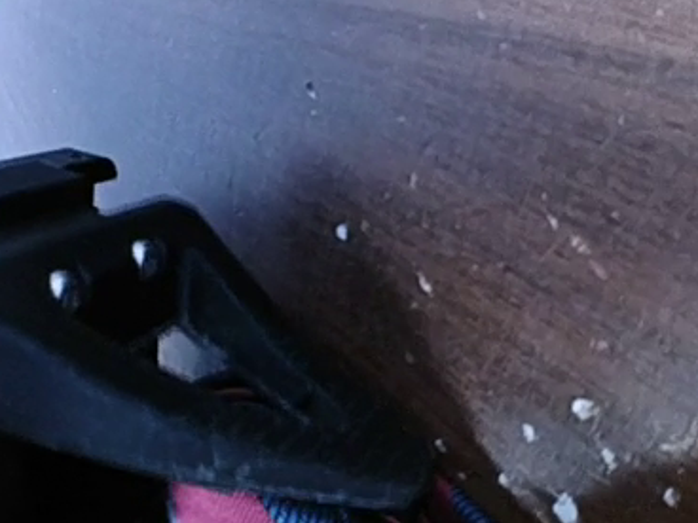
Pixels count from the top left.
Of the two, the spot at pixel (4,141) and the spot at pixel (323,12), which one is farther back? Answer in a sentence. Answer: Between the spot at pixel (323,12) and the spot at pixel (4,141), the one that lies farther from the camera is the spot at pixel (4,141).
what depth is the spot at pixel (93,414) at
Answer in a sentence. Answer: Relative to the camera, the spot at pixel (93,414) sits at a depth of 0.08 m.
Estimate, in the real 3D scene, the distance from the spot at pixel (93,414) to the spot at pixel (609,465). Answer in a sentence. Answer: The direct distance between the spot at pixel (93,414) and the spot at pixel (609,465) works out to 0.07 m.
